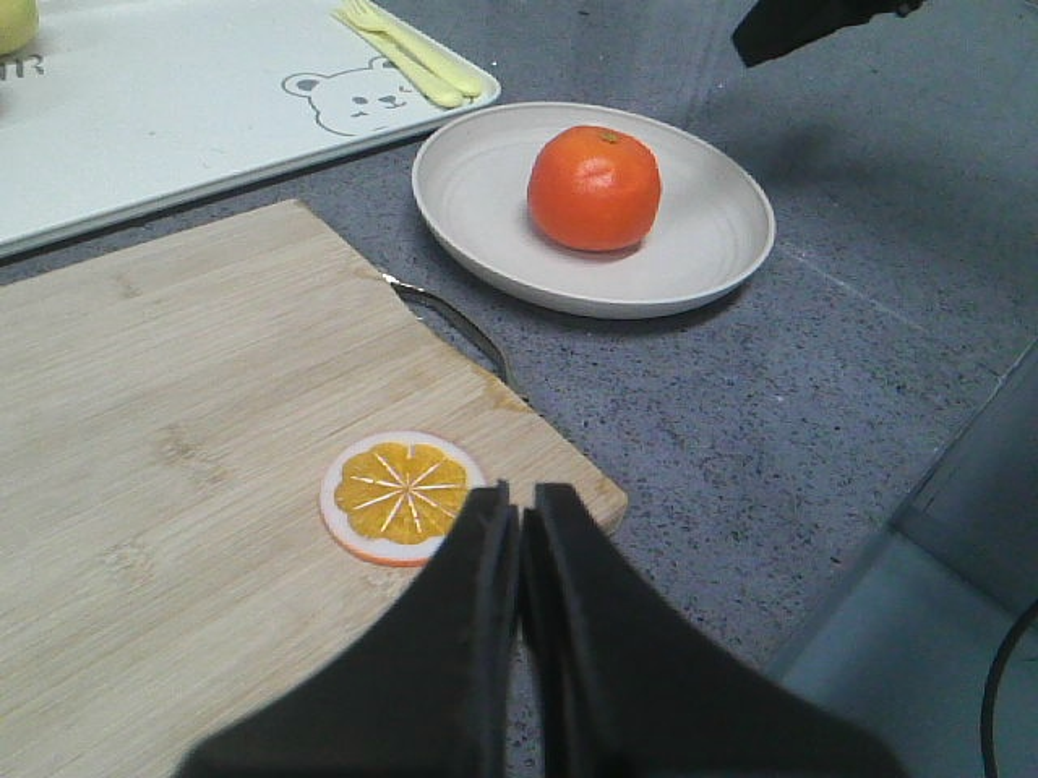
How much is the width of the orange at (592, 193)?
Answer:
69mm
What's the camera depth reading for the plate at (711, 235)?
Answer:
464mm
